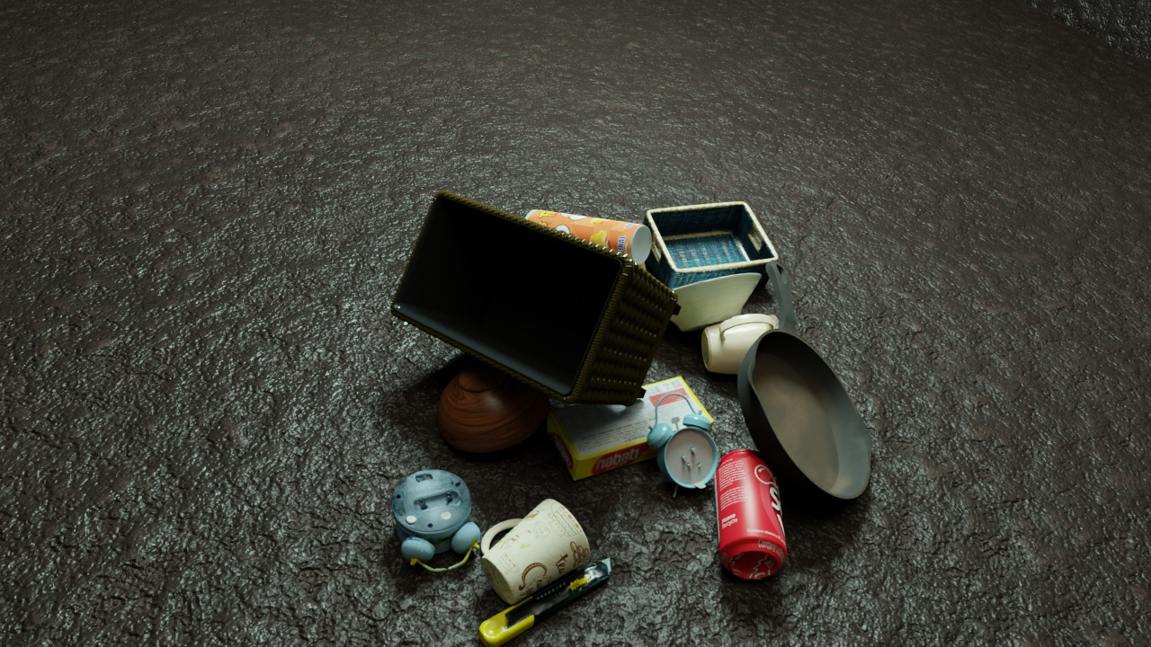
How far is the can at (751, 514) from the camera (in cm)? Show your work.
Opposite edges: (748, 449), (754, 580)
Physical size parallel to the image plane ≈ 15.3 cm
Size in the image = √((754 - 748)² + (580 - 449)²) = 131 px
Focal length ≈ 830 px
Depth = focal length · physical size / size in the image = 830 · 15.3 / 131 = 96.9 cm
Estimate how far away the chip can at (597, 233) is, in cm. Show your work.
Opposite edges: (532, 210), (647, 256)
Physical size parallel to the image plane ≈ 20.1 cm
Size in the image = √((647 - 532)² + (256 - 210)²) = 124 px
Depth = focal length · physical size / size in the image = 830 · 20.1 / 124 = 134.5 cm
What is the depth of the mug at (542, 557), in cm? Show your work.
Opposite edges: (485, 575), (579, 523)
Physical size parallel to the image plane ≈ 11.8 cm
Size in the image = √((579 - 485)² + (575 - 523)²) = 107 px
Depth = focal length · physical size / size in the image = 830 · 11.8 / 107 = 91.5 cm
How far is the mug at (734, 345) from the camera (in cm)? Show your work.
Opposite edges: (701, 355), (778, 325)
Physical size parallel to the image plane ≈ 11.7 cm
Size in the image = √((778 - 701)² + (355 - 325)²) = 83 px
Depth = focal length · physical size / size in the image = 830 · 11.7 / 83 = 117.0 cm
